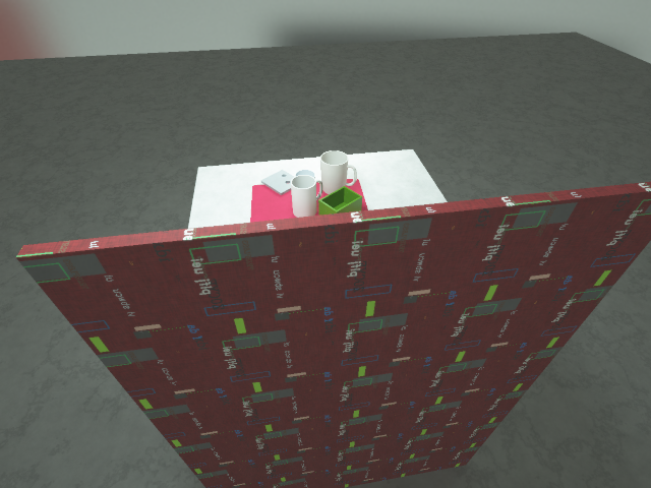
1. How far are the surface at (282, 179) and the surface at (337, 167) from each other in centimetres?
23
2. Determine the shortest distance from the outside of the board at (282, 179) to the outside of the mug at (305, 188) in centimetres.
8
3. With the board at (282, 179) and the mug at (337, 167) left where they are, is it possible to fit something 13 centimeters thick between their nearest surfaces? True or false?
False.
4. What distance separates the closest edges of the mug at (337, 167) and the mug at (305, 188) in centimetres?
4
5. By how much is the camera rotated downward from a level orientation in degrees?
44
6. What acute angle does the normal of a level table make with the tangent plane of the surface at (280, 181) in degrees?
88
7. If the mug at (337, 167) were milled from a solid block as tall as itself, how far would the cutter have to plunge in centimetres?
12
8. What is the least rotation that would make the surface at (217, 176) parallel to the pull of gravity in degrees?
90
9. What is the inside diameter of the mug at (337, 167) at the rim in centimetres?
9
